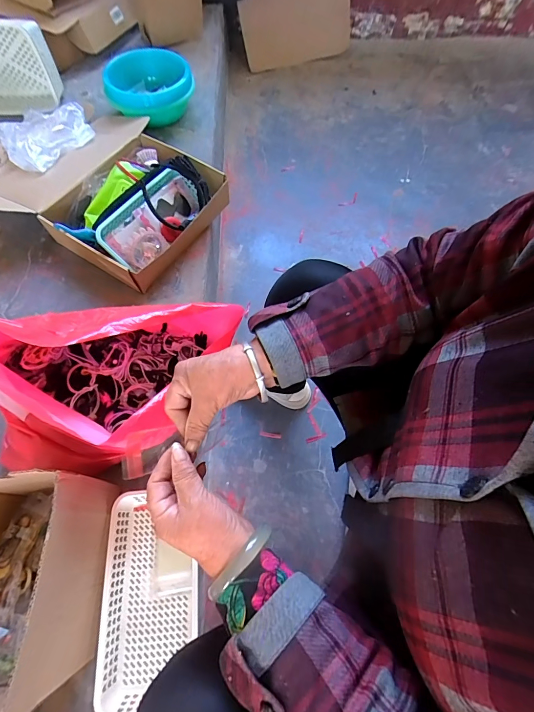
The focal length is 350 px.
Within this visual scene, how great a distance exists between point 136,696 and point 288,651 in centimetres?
37.8

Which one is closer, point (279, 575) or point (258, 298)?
point (279, 575)

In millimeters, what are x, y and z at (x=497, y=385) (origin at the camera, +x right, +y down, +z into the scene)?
(150, 19, 231)

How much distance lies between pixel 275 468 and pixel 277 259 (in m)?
0.598

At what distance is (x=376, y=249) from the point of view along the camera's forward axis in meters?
1.065

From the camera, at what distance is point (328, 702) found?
0.824 ft

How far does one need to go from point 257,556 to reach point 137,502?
1.177 feet

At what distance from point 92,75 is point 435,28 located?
4.490 feet

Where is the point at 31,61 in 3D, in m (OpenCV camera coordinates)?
(-0.684, -0.854, 1.011)

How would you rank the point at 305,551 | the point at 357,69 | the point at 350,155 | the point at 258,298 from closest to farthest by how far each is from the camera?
the point at 305,551
the point at 258,298
the point at 350,155
the point at 357,69

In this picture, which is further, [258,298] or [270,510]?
[258,298]

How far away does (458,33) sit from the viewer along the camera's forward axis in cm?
144.6

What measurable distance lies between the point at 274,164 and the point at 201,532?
1.230m

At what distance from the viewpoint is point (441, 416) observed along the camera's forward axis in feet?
0.868

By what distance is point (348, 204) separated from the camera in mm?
1153

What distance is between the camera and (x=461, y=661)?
0.202 meters

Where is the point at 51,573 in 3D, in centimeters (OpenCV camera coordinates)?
(-23.4, 23.5, 38.7)

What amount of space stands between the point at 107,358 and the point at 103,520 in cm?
24.7

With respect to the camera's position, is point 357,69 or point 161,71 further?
point 357,69

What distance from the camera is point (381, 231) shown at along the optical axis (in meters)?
1.101

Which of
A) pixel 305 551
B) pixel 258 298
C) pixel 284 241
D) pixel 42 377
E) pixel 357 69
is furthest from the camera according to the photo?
pixel 357 69

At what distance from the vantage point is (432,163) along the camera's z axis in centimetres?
121.5

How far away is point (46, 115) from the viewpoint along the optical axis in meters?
0.906
